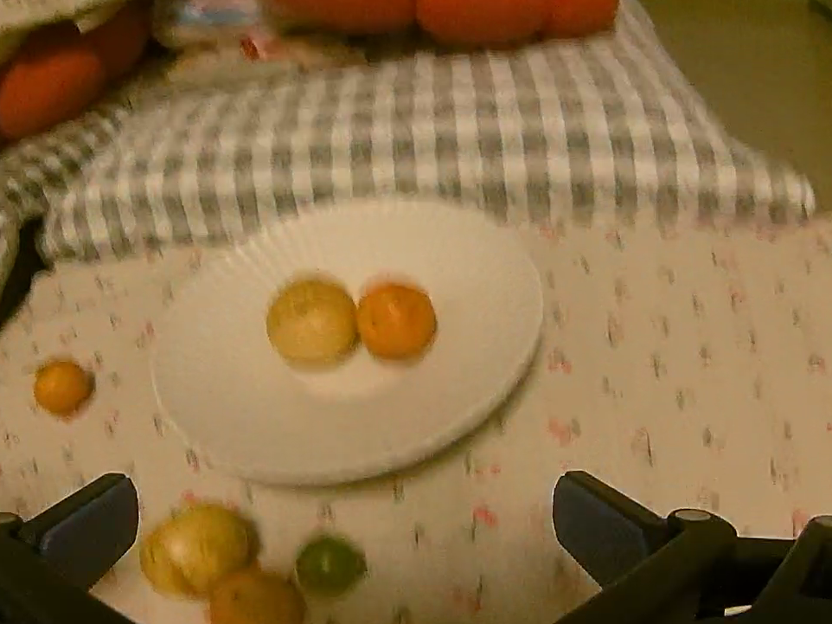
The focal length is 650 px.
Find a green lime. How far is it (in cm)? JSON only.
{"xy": [331, 565], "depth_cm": 22.3}
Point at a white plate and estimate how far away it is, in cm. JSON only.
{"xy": [265, 434], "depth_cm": 26.6}
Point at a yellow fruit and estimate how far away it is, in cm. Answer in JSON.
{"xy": [200, 548], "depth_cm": 22.2}
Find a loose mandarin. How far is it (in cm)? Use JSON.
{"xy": [63, 386], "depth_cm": 32.5}
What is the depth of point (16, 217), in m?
0.427
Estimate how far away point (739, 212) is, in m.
0.328
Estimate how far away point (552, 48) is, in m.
0.420
